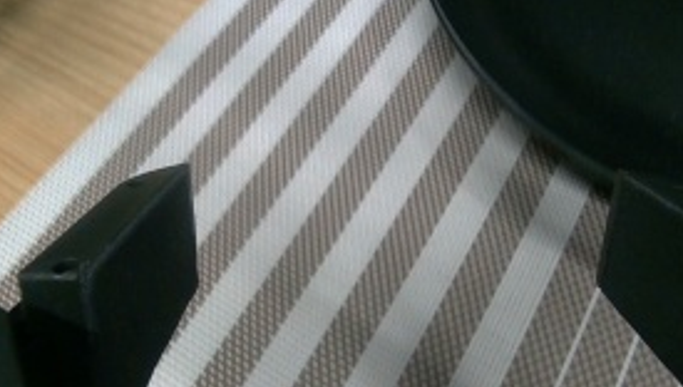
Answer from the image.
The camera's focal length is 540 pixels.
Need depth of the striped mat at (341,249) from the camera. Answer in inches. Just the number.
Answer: 6
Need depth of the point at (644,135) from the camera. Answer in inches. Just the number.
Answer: 6
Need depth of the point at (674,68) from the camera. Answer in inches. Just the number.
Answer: 6
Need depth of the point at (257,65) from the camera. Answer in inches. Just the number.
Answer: 7
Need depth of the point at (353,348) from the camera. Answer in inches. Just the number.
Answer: 6
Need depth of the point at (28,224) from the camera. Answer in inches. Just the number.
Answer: 7
